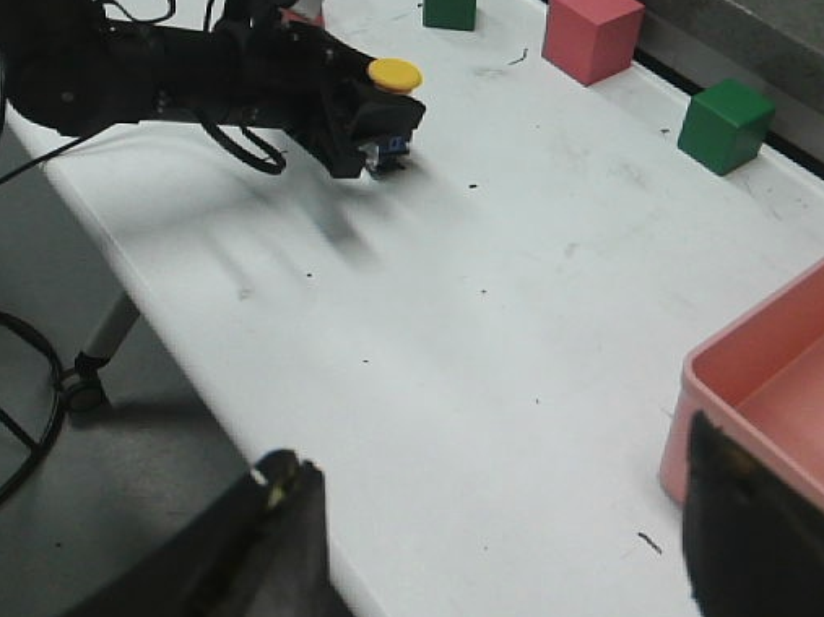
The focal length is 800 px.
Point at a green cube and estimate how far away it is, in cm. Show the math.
Position in the image: (728, 116)
Edge pixels: (705, 164), (744, 87)
Size in the image = sqrt((744 - 705)^2 + (164 - 87)^2) = 86 px
Real size ≈ 6.6 cm
Distance from the camera = focal length * real size / size in the image = 800 * 6.6 / 86 = 61.4 cm
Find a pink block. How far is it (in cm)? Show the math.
Position in the image: (592, 18)
Edge pixels: (549, 21), (635, 42)
Size in the image = sqrt((635 - 549)^2 + (42 - 21)^2) = 89 px
Real size ≈ 7.9 cm
Distance from the camera = focal length * real size / size in the image = 800 * 7.9 / 89 = 71.0 cm
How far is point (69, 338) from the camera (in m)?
1.36
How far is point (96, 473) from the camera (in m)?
1.21
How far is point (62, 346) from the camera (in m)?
1.35
